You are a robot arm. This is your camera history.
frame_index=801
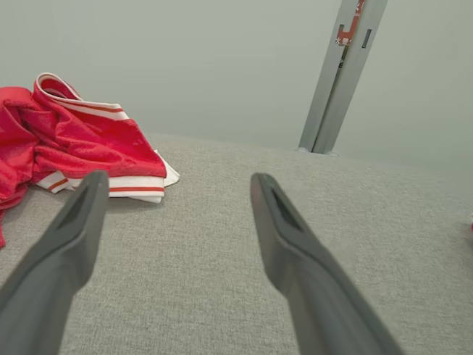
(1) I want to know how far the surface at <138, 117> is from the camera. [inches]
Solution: 30.1
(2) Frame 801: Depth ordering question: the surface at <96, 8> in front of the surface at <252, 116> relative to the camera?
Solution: Yes
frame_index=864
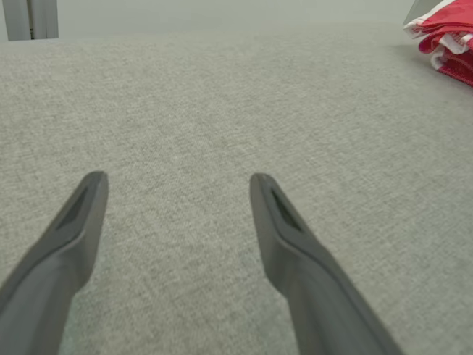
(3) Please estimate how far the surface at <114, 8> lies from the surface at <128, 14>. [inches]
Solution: 1.0
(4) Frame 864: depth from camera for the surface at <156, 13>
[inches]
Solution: 23.5
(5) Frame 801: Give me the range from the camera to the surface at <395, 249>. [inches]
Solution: 13.3
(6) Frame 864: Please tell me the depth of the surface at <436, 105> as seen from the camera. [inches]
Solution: 11.2
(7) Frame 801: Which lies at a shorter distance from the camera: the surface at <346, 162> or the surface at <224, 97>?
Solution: surface at <346, 162>
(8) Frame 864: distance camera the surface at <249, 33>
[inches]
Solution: 13.8
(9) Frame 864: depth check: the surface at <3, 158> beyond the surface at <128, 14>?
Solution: No
